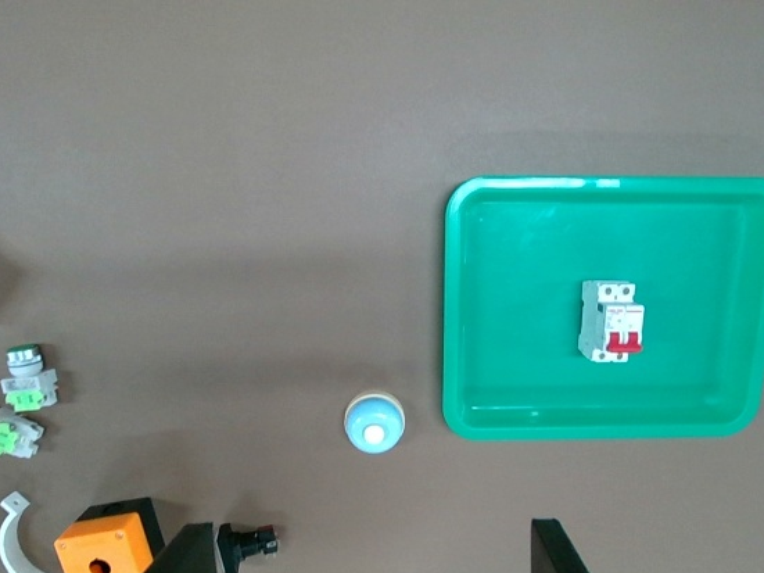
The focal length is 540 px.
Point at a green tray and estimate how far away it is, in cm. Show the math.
Pixel: (699, 243)
Edge pixels: (615, 176), (615, 437)
Apparent span = 437 - 176 = 261 px
Physical span ~ 26.3 cm
Depth = focal length * physical span / apparent span = 540 * 26.3 / 261 = 54.4 cm
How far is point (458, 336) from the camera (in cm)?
52.9
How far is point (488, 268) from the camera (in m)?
0.541
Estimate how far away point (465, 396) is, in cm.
56.8
